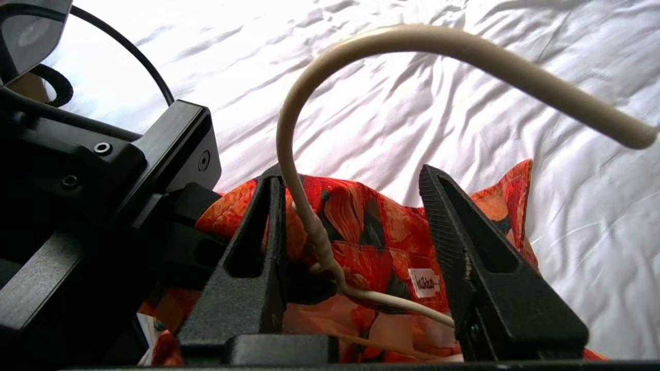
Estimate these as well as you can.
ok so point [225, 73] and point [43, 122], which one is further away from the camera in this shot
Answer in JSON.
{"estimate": "point [225, 73]"}
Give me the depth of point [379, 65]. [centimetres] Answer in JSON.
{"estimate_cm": 57.2}
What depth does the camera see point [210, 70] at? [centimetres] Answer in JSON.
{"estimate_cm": 57.8}
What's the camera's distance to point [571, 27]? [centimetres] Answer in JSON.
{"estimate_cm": 59.5}
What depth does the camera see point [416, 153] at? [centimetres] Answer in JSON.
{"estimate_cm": 52.4}
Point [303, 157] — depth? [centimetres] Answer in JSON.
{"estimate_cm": 52.4}
